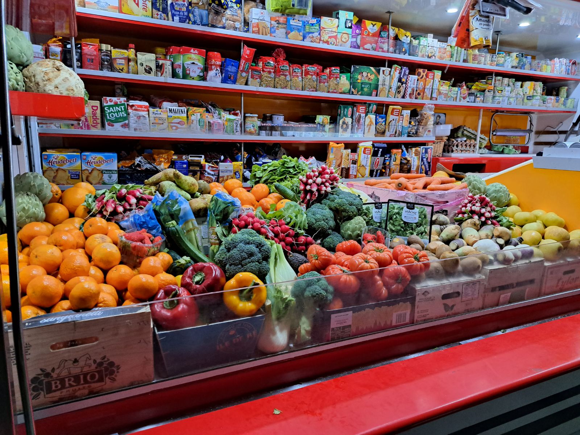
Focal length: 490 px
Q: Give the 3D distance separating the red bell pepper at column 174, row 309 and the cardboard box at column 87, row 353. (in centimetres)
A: Roughly 18.3 centimeters in a straight line.
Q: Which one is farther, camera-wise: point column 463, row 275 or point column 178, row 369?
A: Point column 463, row 275, it's more distant.
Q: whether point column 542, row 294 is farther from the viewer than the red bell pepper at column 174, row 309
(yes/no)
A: yes
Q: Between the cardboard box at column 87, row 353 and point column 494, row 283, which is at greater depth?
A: Point column 494, row 283 is the more distant one.
